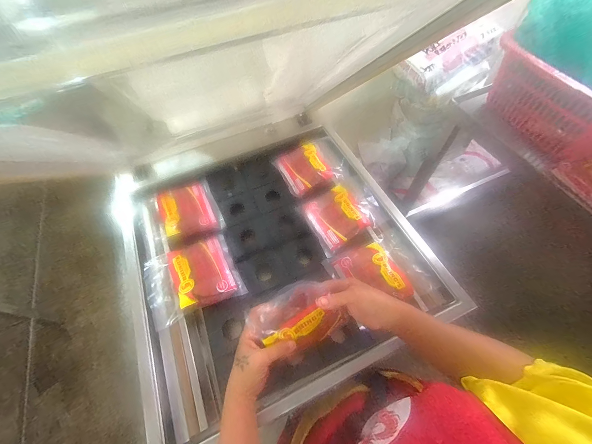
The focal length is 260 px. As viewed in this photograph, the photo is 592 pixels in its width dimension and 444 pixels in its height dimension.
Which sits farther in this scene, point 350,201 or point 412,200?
point 412,200

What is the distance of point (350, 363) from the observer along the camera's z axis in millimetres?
462

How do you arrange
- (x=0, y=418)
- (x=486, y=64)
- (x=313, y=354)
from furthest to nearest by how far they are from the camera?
(x=0, y=418)
(x=486, y=64)
(x=313, y=354)

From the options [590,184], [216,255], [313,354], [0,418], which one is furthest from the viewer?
[0,418]

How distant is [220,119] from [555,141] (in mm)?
850

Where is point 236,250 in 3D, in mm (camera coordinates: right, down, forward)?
(-133, 63, 570)

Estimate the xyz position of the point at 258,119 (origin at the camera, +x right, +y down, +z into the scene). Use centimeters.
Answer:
(-10.0, -27.2, 67.7)

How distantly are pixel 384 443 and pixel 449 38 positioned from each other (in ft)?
4.196

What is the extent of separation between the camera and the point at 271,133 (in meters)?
0.710

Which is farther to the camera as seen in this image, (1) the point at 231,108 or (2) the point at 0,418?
(2) the point at 0,418

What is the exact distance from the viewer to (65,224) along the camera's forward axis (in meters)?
1.458

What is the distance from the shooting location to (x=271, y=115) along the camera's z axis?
2.203 feet

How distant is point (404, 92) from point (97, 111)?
1.194 meters

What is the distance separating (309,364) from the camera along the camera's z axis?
46.7cm

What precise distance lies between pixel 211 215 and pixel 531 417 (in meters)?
0.580

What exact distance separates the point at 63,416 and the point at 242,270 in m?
1.269

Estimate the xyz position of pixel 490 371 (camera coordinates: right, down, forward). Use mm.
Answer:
(249, 192, 328)

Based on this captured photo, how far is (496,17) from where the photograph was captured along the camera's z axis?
90.4cm

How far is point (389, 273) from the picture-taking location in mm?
488

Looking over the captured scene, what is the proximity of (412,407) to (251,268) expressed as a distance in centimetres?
37.4

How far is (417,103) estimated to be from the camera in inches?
45.48

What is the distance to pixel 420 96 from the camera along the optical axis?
1.099 m
